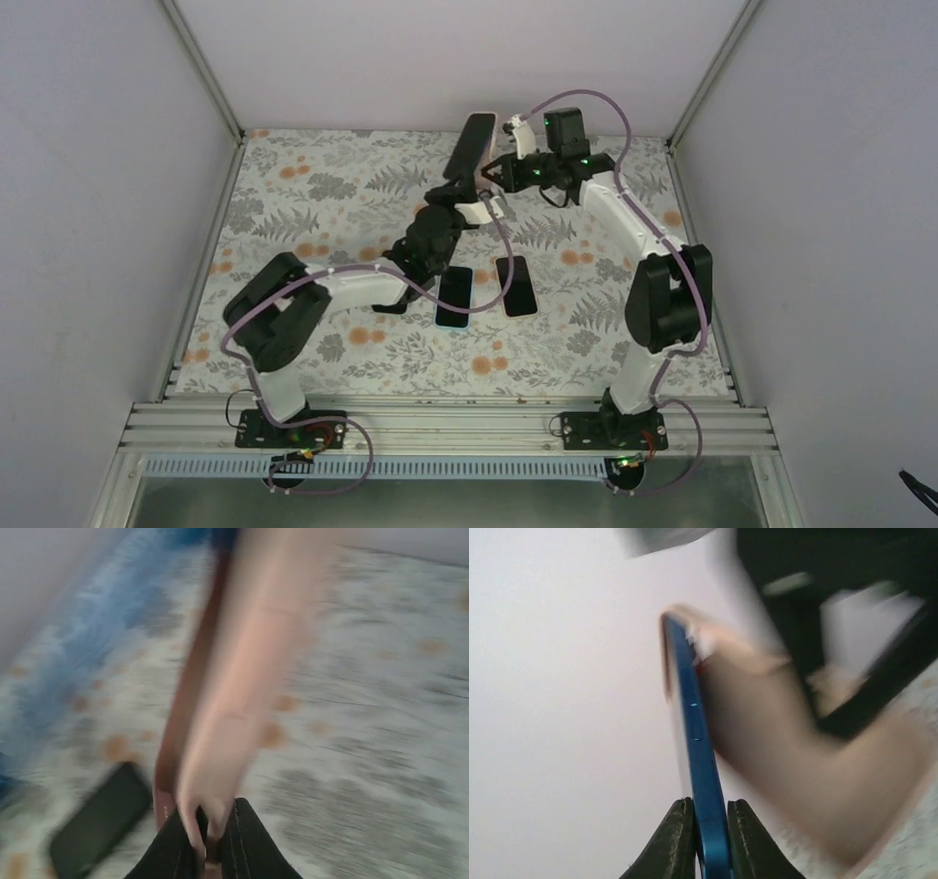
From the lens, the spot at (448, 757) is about 0.27 metres away.
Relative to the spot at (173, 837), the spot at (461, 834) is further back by 0.18 metres.
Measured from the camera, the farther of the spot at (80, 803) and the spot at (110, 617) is the spot at (110, 617).
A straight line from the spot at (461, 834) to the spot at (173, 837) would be 0.27 metres long.
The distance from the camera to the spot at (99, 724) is 0.42 metres.
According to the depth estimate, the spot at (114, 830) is 0.33 metres from the camera.
